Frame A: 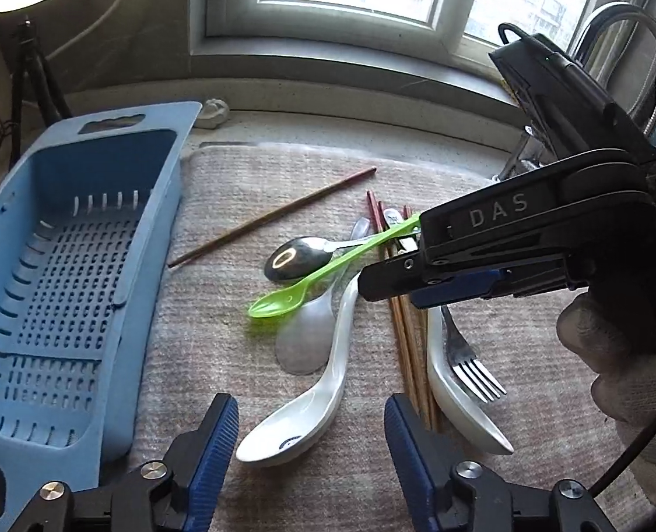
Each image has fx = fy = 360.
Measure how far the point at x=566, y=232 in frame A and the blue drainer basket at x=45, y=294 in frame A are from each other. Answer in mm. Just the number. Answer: 343
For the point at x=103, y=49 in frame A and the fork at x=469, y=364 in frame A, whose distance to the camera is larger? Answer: point at x=103, y=49 in frame A
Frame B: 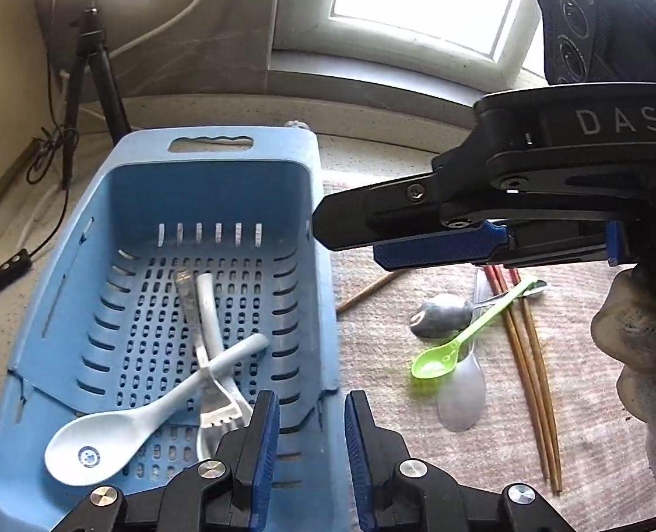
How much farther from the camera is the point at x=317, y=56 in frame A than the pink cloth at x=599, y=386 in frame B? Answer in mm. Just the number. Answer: 195
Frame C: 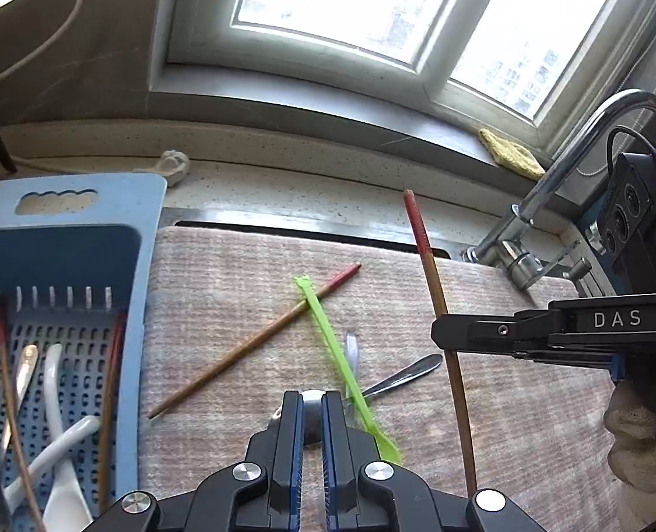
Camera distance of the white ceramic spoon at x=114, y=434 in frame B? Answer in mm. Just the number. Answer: 172
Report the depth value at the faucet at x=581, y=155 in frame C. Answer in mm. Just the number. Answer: 313
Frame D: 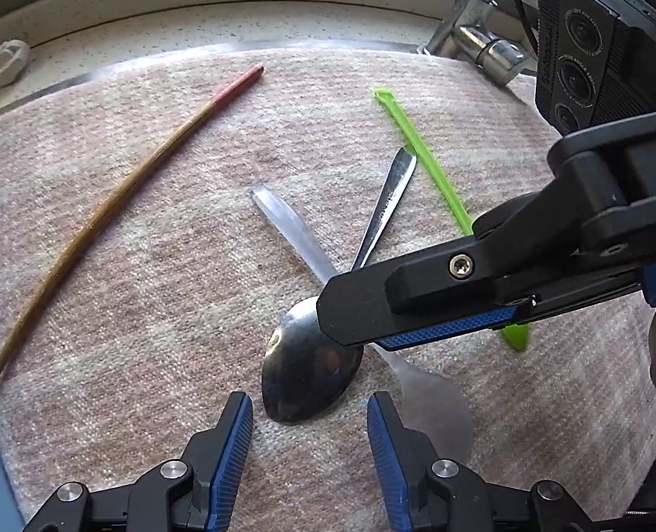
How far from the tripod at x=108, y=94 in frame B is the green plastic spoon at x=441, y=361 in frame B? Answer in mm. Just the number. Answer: 374
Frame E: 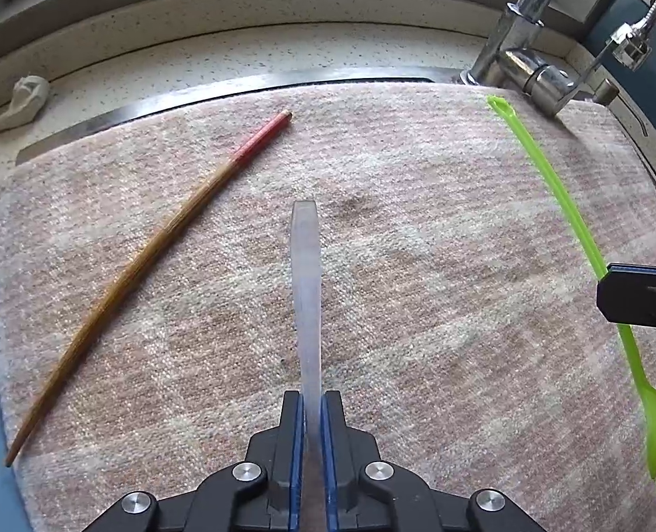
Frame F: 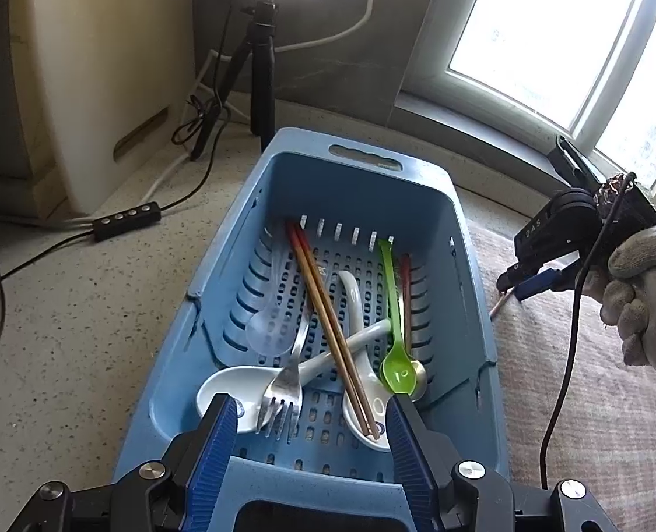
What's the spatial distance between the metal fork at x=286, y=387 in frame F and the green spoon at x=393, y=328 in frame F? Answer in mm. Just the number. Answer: 95
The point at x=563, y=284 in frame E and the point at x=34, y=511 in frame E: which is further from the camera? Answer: point at x=563, y=284 in frame E
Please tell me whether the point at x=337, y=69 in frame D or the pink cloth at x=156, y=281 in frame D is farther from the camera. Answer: point at x=337, y=69 in frame D
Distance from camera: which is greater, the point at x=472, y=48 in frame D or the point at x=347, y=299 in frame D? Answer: point at x=472, y=48 in frame D
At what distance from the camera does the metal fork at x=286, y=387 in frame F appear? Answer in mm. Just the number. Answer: 215
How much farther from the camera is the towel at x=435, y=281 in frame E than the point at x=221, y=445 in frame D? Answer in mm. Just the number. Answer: 75
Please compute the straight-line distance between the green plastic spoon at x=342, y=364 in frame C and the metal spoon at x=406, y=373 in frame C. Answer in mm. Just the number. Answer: 58
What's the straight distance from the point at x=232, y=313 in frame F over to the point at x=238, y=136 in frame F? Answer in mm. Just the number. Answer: 315
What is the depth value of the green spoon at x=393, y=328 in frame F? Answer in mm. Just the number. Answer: 265
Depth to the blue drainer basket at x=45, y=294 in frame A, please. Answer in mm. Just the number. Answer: 234
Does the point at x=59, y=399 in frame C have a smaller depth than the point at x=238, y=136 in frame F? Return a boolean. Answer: true
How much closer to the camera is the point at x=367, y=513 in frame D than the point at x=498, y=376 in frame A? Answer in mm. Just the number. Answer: 114
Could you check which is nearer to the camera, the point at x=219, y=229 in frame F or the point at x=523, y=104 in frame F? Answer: point at x=219, y=229 in frame F
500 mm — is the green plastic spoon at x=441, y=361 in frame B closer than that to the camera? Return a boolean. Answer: true
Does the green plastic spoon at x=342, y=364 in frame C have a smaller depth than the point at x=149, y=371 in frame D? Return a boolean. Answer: false
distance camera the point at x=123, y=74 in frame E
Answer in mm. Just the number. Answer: 240
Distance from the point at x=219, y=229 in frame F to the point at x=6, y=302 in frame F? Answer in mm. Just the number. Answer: 208
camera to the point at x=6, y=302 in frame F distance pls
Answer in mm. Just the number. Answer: 213
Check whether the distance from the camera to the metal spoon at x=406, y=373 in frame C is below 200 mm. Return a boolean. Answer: false
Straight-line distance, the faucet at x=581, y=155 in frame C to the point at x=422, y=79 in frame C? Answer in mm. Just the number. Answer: 292
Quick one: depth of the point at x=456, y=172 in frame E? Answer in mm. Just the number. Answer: 189
